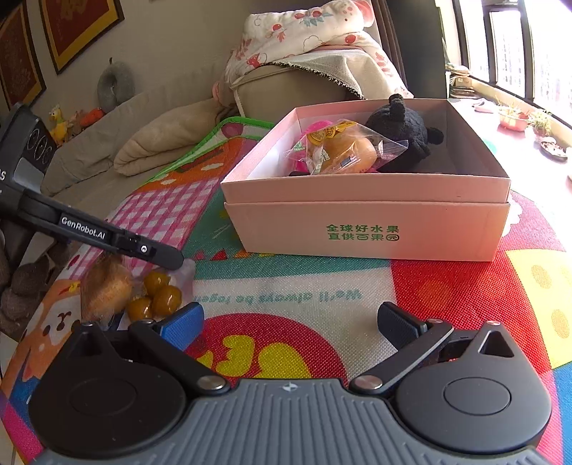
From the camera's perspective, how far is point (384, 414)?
1.66 inches

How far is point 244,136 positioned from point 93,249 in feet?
1.026

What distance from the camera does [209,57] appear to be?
1.008 metres

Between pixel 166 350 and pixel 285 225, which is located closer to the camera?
pixel 166 350

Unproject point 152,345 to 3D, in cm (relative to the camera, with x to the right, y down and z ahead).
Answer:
(-4.3, 3.3, 7.1)

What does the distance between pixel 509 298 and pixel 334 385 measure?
0.497 ft

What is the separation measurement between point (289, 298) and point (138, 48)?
5.022ft

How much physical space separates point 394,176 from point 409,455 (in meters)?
0.136

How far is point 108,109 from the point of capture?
1.102m

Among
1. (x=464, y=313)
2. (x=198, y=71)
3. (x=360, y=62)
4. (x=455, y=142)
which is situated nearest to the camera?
(x=464, y=313)

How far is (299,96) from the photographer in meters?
0.392

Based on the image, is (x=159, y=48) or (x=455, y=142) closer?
(x=455, y=142)

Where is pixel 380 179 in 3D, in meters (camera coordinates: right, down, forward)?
(0.052, -0.035, 0.143)

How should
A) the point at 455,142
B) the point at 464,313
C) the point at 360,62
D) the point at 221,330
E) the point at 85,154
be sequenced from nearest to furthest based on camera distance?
the point at 464,313 → the point at 221,330 → the point at 455,142 → the point at 360,62 → the point at 85,154

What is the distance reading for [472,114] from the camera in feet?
5.727

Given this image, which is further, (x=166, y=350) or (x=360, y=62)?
(x=360, y=62)

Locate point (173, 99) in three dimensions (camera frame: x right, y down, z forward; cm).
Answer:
(-50.1, -61.4, 95.8)

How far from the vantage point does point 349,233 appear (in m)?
0.174

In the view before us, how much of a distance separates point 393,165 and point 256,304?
6.69 inches

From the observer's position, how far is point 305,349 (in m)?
0.148

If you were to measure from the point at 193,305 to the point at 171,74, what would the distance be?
1.385 metres

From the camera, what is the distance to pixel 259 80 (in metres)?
0.387

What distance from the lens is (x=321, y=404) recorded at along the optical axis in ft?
0.155
